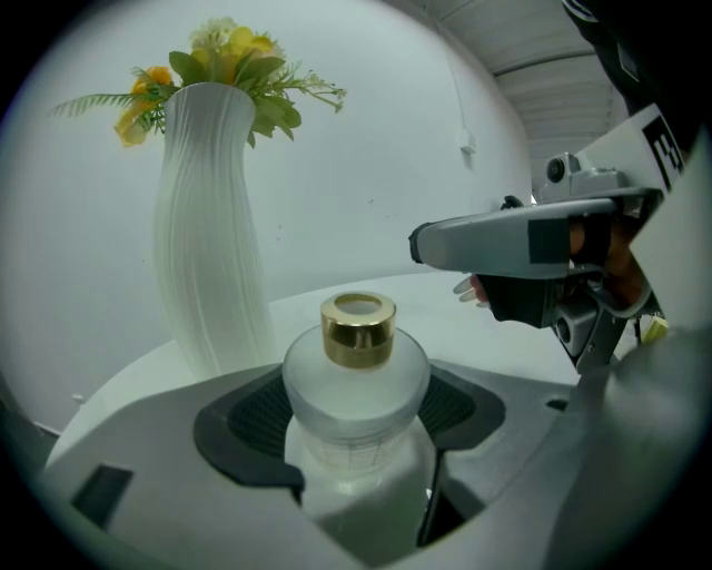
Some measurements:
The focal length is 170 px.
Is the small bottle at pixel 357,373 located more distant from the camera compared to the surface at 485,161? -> no
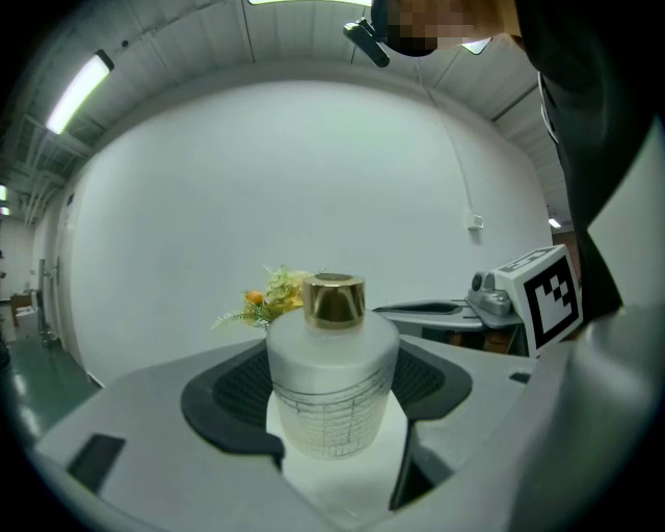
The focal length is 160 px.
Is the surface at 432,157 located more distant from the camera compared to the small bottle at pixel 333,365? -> yes
